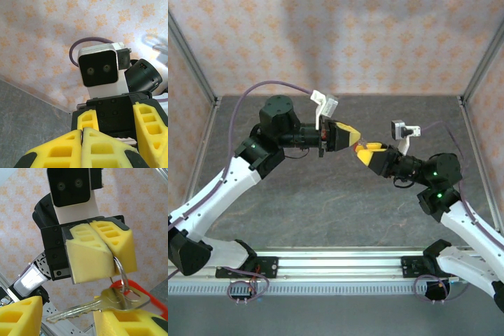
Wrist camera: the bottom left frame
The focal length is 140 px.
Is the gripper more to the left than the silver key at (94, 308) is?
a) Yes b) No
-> a
